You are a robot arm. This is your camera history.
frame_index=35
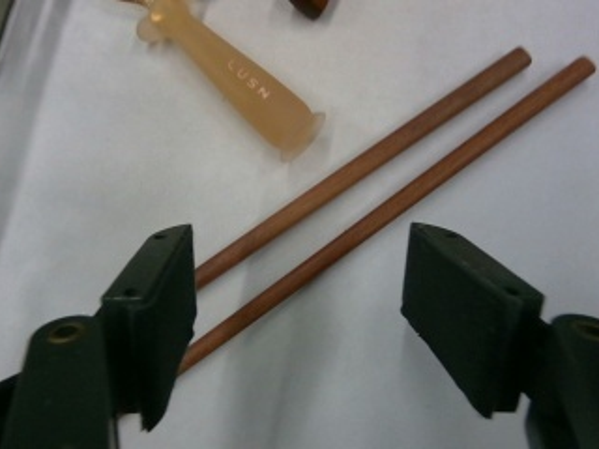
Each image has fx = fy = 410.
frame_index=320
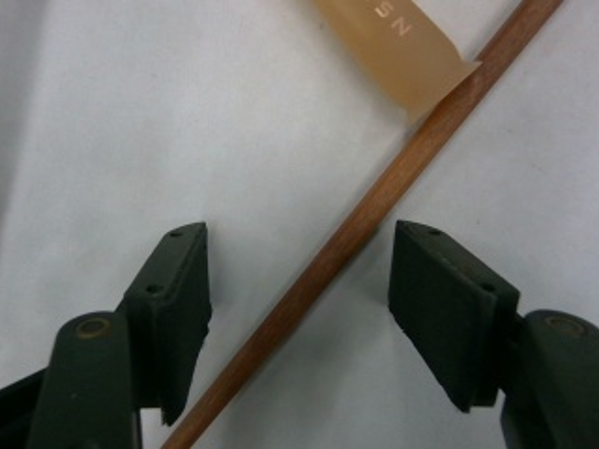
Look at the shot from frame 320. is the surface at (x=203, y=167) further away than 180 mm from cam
nope
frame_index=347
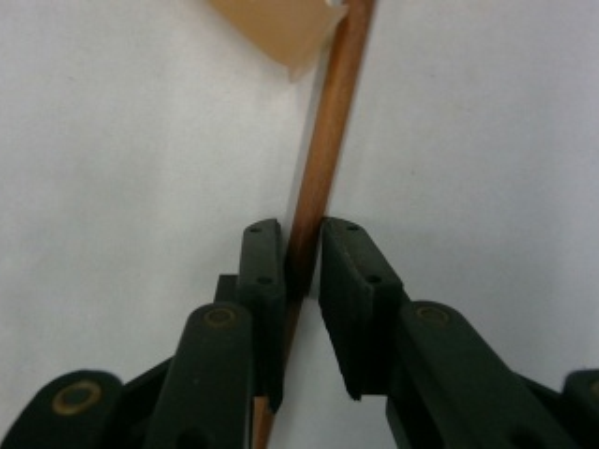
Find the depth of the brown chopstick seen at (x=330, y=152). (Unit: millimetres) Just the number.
108
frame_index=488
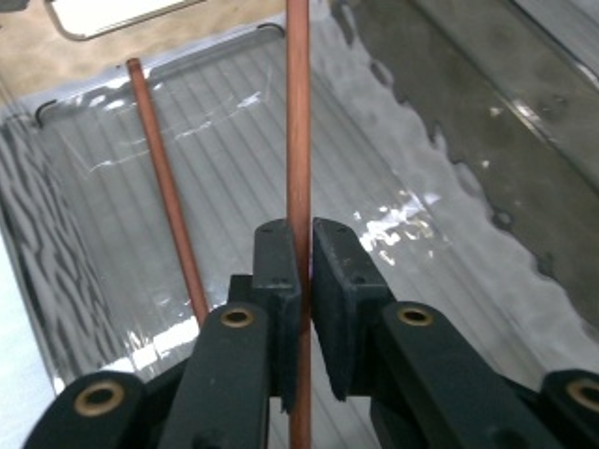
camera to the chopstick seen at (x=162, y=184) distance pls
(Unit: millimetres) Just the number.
187
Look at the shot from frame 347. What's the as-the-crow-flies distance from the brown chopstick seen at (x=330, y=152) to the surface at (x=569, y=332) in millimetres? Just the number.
80
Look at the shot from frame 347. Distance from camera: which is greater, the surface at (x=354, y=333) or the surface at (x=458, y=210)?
surface at (x=458, y=210)
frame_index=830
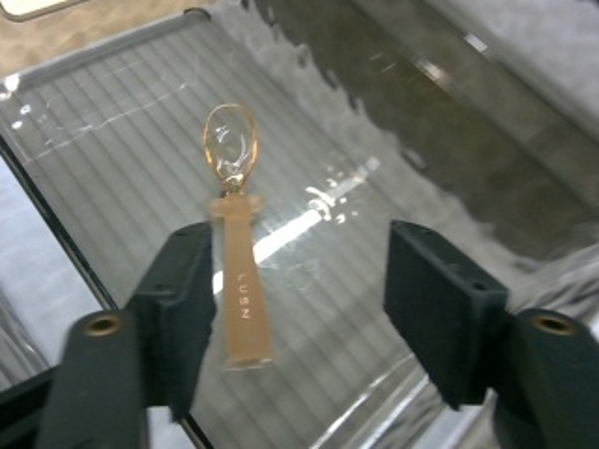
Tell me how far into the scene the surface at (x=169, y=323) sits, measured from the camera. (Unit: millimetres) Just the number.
67
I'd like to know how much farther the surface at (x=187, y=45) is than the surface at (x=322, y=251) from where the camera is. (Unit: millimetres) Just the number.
42
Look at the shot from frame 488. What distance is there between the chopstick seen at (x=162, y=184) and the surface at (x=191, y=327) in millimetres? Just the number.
69
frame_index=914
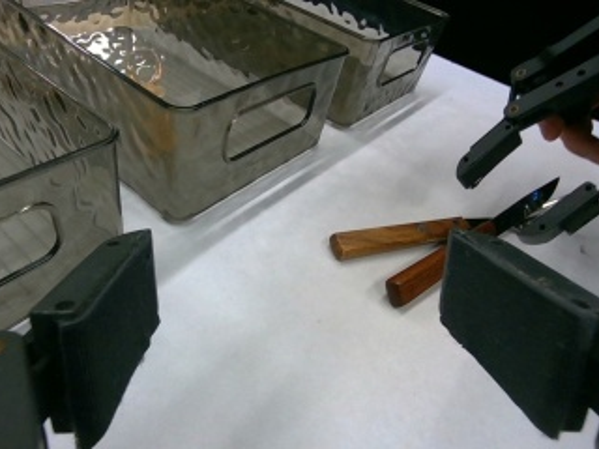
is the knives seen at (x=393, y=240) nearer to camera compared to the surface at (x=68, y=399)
nope
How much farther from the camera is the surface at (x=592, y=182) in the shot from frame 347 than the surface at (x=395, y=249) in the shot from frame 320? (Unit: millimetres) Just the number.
22
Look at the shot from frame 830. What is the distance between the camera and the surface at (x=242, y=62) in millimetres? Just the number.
253
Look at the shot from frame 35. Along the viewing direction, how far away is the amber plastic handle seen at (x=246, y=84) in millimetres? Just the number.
138
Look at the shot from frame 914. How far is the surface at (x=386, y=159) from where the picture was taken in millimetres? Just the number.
335
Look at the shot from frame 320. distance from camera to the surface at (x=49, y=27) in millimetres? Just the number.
103
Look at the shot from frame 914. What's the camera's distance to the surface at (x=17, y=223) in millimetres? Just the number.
203
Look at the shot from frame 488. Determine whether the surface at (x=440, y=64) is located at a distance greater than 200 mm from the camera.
nope
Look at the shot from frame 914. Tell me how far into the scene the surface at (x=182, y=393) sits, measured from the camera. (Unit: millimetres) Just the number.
167
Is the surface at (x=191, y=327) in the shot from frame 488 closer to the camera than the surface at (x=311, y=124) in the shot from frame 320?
nope
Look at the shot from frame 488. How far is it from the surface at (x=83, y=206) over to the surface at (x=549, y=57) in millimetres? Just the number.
200
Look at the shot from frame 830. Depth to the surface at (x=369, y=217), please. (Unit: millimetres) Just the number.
223
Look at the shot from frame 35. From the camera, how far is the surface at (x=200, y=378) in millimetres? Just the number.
132
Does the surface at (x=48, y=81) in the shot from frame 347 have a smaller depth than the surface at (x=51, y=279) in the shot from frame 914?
yep
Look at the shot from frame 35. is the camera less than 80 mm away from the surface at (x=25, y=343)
nope
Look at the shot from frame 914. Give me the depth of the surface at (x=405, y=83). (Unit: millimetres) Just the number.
402
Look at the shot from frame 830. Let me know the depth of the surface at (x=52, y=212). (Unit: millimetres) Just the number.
183
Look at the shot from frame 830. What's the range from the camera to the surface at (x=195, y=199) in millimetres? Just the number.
203
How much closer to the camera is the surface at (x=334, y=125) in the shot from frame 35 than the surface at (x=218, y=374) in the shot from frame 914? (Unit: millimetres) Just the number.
29
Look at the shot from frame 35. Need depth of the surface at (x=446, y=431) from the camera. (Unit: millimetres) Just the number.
129
